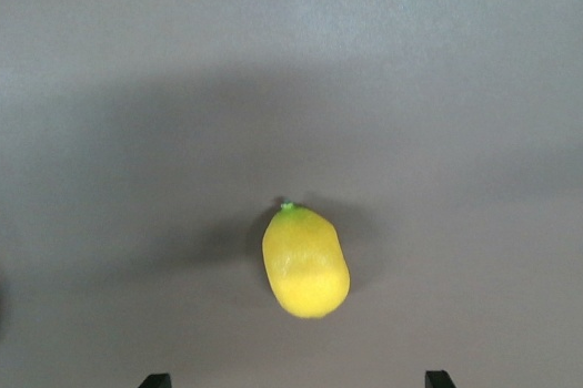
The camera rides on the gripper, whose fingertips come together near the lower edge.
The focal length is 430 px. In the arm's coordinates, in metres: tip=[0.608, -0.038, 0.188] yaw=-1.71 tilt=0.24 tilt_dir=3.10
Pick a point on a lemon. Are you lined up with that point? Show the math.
Lemon: pixel (304, 261)
Where the gripper would land: (305, 230)
Offset right in the image ≈ 0.000 m
Offset up in the image ≈ -0.018 m
Image right, in the arm's axes = (cos(yaw), sin(yaw)) = (cos(-1.71), sin(-1.71)) = (-0.139, -0.990)
Image up, in the arm's axes = (-sin(yaw), cos(yaw)) = (0.990, -0.139)
Move = offset right · image right + offset up · image up = 0.000 · (-0.139, -0.990) + (-0.018) · (0.990, -0.139) = (-0.018, 0.003) m
New position = tip + move = (0.608, -0.038) + (-0.018, 0.003) = (0.590, -0.035) m
Length of the move = √((-0.018)² + 0.003²) = 0.018 m
Lined up (within 0.02 m)? 0.018 < 0.02, so yes
